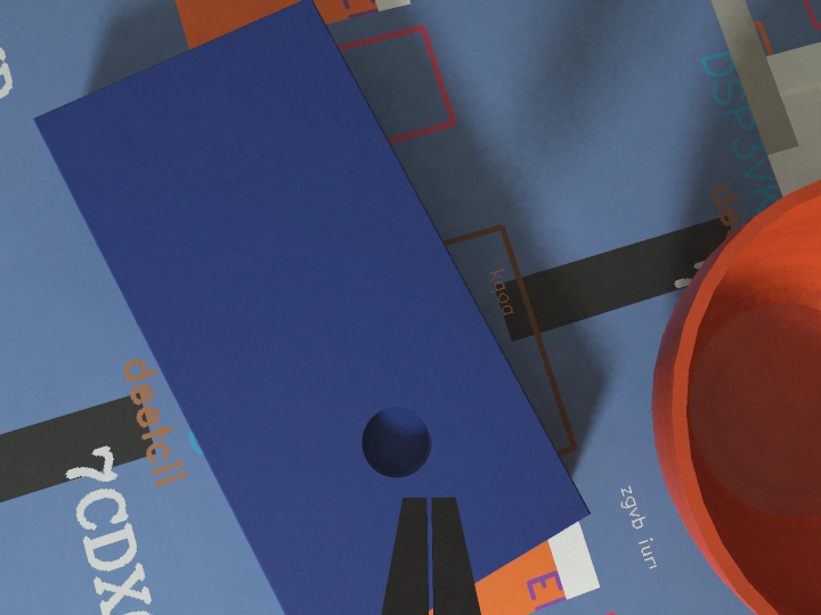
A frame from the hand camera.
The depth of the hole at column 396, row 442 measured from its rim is 0.6 centimeters.
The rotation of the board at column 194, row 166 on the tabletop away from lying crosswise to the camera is 62°.
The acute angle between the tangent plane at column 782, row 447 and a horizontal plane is 0°.
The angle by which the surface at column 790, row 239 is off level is 60°.
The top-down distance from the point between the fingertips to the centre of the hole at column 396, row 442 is 1.2 centimeters.
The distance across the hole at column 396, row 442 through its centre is 1.6 centimeters.
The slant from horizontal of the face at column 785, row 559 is 50°.
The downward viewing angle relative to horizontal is 82°.
